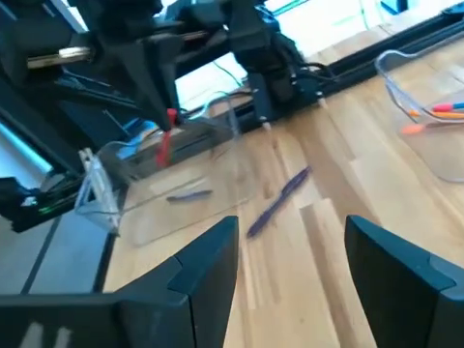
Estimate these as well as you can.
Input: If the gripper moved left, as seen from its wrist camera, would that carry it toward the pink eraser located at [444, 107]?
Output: no
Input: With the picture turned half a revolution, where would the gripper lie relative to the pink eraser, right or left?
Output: right
